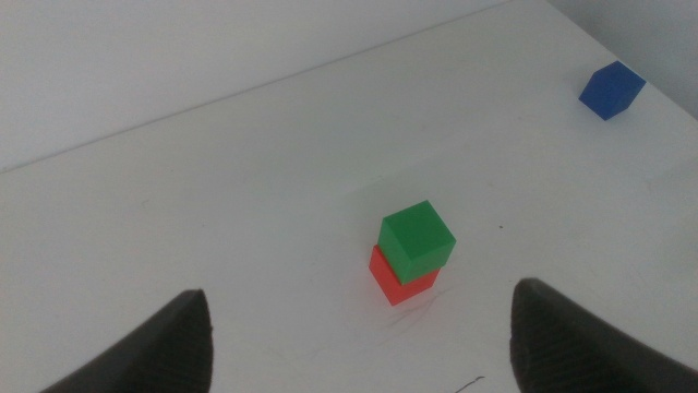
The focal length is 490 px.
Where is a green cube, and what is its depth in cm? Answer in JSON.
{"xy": [416, 239], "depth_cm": 43.7}
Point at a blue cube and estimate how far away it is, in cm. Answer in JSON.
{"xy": [614, 86], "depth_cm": 64.5}
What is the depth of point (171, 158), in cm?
62.6
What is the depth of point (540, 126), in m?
0.668
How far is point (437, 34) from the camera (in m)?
0.776
